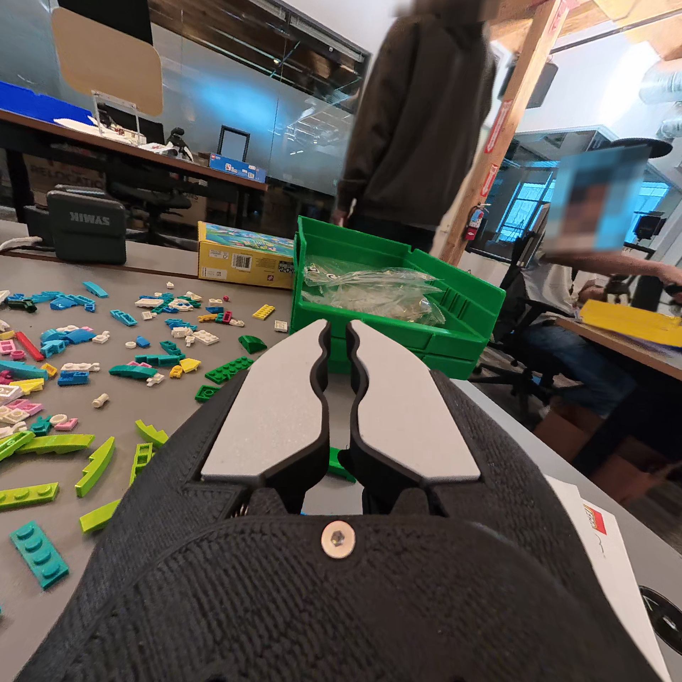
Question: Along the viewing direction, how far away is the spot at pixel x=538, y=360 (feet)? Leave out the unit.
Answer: 4.7

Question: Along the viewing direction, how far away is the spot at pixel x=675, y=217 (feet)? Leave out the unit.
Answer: 14.9

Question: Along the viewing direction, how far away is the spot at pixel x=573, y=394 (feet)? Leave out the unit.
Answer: 4.7

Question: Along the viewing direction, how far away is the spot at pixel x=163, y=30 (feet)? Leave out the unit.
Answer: 8.8

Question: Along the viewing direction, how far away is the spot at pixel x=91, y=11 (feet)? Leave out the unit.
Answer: 3.4

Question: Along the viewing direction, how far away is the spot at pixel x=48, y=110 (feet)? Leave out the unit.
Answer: 4.3

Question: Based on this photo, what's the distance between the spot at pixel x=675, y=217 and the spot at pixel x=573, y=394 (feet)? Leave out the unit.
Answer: 18.5

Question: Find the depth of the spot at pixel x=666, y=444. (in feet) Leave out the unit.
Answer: 3.9

